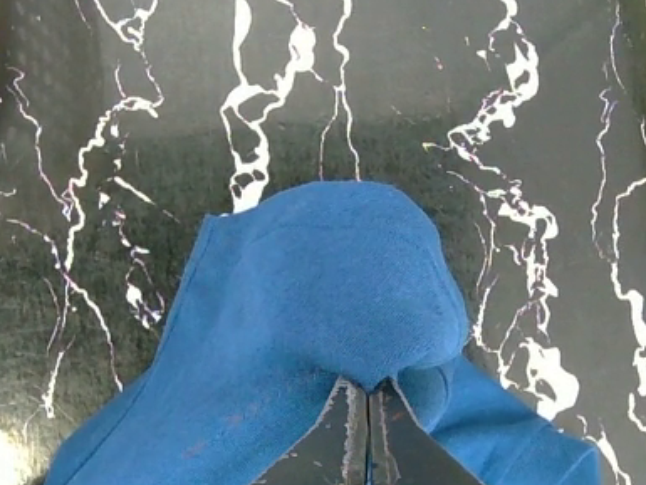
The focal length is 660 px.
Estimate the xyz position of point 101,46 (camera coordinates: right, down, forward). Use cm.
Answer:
(-9.2, -8.2, 29.2)

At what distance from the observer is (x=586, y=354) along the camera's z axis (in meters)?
0.309

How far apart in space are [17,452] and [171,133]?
0.483 ft

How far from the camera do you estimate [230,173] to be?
0.294 m

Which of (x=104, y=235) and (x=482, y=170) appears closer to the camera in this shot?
(x=104, y=235)

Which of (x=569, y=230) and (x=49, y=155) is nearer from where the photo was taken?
(x=49, y=155)

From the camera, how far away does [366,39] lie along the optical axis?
30.9 centimetres

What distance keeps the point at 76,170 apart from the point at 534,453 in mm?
234

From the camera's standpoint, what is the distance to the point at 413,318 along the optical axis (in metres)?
0.158

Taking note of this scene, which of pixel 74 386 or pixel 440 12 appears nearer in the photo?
pixel 74 386

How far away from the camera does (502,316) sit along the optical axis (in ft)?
1.002

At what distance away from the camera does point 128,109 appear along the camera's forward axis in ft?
0.955

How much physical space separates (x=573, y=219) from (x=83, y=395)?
9.35 inches

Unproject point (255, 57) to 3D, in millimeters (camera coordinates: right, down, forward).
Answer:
(-29, -80, 301)

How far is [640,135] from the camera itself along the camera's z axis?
0.324 metres

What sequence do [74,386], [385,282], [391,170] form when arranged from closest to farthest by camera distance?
[385,282]
[74,386]
[391,170]

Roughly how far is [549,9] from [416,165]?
104 millimetres

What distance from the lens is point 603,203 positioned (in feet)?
1.043

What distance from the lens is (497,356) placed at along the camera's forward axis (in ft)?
0.994

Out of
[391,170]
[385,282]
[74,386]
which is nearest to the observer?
[385,282]

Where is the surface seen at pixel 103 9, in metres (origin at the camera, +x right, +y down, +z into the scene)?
(-0.092, -0.097, 0.294)

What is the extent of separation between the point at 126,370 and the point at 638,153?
0.264 m

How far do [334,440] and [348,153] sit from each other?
0.214 metres
